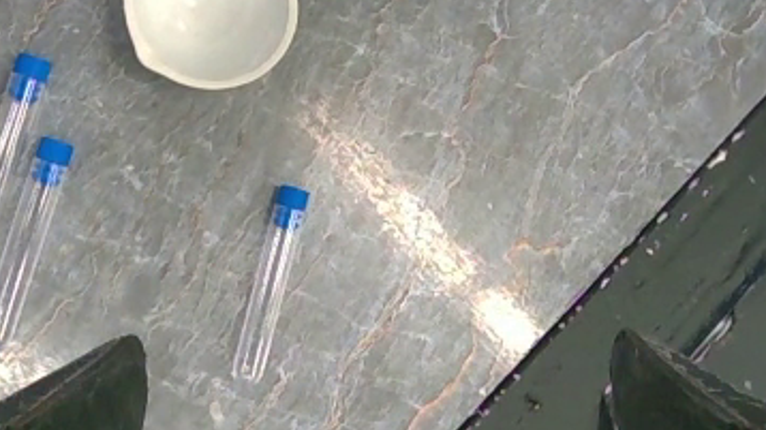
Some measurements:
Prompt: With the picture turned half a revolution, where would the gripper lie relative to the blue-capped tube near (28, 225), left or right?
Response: Left.

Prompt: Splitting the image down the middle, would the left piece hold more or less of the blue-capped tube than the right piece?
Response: More.

